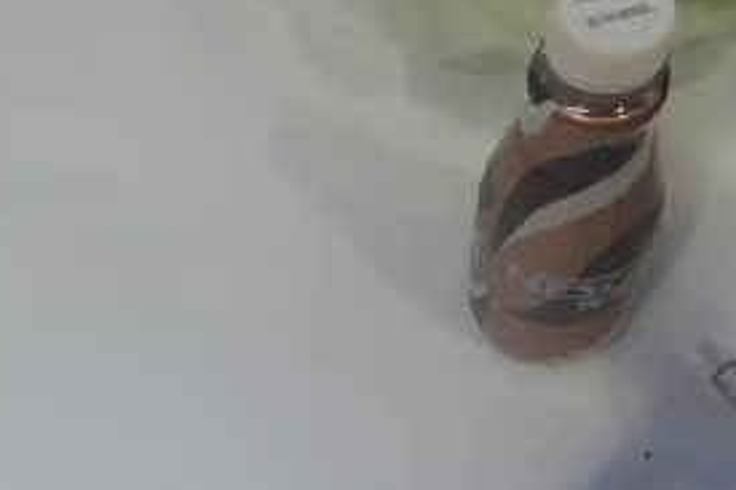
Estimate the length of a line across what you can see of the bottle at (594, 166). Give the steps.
Physical size ≈ 4.9 cm
Opposite edges: (503, 138), (662, 188)
Apparent size = √((662 − 503)² + (188 − 138)²) = 167 px
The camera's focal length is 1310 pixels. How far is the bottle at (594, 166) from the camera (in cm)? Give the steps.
Depth = focal length × physical size / apparent size = 1310 × 4.9 / 167 = 38.4 cm
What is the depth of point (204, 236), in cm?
51.4
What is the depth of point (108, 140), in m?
0.54
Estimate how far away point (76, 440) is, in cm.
48.3
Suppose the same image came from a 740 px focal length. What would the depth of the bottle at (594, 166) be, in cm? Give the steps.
Depth = focal length × physical size / apparent size = 740 × 4.9 / 167 = 21.7 cm
